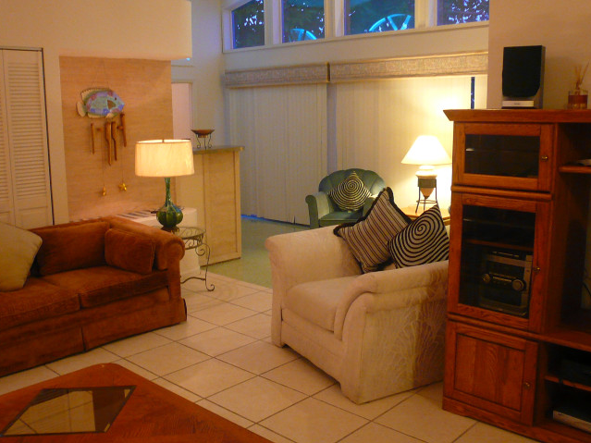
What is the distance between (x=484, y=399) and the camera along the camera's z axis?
3.10 meters

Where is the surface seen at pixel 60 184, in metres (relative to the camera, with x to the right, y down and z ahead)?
(-1.77, -0.28, 4.76)

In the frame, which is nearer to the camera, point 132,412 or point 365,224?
point 132,412

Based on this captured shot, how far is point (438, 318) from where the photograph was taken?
3.48m

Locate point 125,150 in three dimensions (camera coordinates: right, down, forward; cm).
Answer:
(-146, -61, 544)

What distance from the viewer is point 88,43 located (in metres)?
4.73

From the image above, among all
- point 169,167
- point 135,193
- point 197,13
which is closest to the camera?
point 169,167

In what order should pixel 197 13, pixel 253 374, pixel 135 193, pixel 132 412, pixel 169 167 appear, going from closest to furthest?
pixel 132 412 → pixel 253 374 → pixel 169 167 → pixel 135 193 → pixel 197 13

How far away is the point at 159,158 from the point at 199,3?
4.60 metres

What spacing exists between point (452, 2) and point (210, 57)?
3595 mm

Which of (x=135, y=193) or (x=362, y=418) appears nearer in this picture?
(x=362, y=418)

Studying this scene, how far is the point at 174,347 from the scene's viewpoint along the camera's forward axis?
162 inches

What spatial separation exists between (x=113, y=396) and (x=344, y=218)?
12.9 ft

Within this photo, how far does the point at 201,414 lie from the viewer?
2.46 meters

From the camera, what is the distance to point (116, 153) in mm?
5376

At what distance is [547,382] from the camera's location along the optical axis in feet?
9.73

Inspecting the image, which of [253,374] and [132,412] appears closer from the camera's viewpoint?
[132,412]

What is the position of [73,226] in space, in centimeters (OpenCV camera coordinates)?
(-160, 3, 454)

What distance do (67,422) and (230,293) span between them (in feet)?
9.34

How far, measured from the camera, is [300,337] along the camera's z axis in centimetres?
380

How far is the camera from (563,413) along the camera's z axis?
2.92m

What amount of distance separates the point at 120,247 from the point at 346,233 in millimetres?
1598

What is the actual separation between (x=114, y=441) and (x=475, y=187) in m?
1.91
